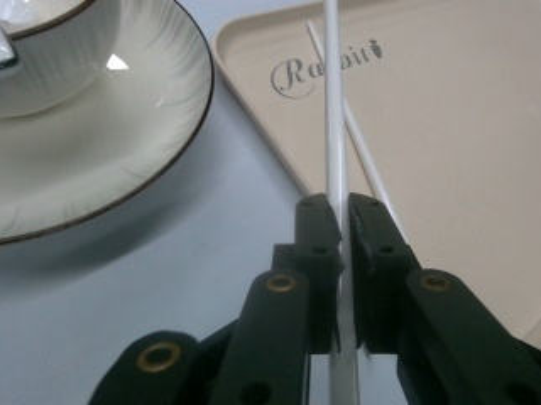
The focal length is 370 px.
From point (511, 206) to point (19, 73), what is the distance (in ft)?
0.874

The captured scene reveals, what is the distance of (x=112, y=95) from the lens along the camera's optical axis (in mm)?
206

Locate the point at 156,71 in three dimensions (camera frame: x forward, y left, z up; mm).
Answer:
(214, 64, 74)

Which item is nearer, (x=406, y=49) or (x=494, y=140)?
(x=494, y=140)

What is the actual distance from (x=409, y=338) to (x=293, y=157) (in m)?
0.154

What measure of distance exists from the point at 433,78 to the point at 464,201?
0.348 ft

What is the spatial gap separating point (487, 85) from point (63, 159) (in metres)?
0.297

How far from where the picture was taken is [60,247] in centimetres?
17.2

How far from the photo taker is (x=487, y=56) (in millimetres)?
295

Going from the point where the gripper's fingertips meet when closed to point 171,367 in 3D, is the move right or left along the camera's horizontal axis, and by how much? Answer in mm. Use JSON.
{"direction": "left", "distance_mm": 34}

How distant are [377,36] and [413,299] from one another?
0.875 ft

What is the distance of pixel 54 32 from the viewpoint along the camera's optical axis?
137 mm

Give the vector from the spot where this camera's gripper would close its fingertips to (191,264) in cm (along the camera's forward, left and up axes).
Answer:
(6.6, 5.6, -2.2)

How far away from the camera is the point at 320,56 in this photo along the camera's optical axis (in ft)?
0.844

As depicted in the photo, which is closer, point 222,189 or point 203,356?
point 203,356

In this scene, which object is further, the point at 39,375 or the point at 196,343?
the point at 39,375

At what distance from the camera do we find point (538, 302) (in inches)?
7.80

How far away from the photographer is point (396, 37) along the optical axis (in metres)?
0.283

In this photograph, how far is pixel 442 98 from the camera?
0.855 ft

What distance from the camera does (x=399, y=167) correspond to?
8.83 inches

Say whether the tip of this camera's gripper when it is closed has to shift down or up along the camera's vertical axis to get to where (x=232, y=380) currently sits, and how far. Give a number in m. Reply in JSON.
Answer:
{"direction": "down", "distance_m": 0.017}

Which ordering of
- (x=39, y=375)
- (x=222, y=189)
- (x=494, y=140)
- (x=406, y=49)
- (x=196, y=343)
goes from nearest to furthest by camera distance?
(x=196, y=343) → (x=39, y=375) → (x=222, y=189) → (x=494, y=140) → (x=406, y=49)

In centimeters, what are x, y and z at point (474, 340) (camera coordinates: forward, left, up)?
(5.3, -3.1, -2.1)

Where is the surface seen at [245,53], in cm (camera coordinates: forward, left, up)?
(24.5, 1.6, 9.9)

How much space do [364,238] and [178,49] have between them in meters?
0.176

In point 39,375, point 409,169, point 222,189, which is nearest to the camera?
point 39,375

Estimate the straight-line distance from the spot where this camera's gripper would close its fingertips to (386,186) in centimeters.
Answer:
11.6
